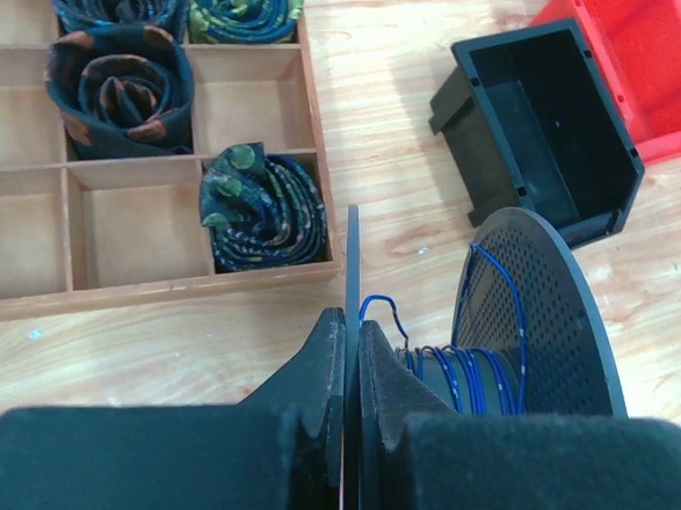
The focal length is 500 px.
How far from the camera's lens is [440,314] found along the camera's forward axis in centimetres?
40.9

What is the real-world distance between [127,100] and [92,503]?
35.4cm

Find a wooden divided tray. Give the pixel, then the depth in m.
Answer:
(65, 175), 0.323 m

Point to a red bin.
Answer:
(654, 52)

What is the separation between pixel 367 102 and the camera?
0.437 meters

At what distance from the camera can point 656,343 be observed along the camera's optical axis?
450 millimetres

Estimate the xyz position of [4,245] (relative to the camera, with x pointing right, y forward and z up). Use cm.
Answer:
(-23.0, 34.7, 0.7)

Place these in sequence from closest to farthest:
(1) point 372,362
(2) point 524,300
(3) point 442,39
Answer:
(1) point 372,362 < (2) point 524,300 < (3) point 442,39

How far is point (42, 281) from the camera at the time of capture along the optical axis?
0.347 meters

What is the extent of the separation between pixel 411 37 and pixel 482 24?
0.079 m

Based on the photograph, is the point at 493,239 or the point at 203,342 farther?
the point at 203,342

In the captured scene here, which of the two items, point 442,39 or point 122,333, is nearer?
point 122,333

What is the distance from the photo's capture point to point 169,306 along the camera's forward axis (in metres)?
0.366

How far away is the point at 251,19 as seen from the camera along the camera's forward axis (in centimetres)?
39.1

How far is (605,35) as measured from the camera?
0.511m

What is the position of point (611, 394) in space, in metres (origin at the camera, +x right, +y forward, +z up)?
(0.064, 0.115, -0.033)

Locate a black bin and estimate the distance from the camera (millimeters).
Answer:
[550, 122], 455 millimeters

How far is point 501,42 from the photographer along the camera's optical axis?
1.267 ft

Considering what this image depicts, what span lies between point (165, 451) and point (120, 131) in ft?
1.044

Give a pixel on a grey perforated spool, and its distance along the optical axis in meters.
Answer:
(538, 319), 0.153 meters

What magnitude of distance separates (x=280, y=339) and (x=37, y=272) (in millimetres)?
173
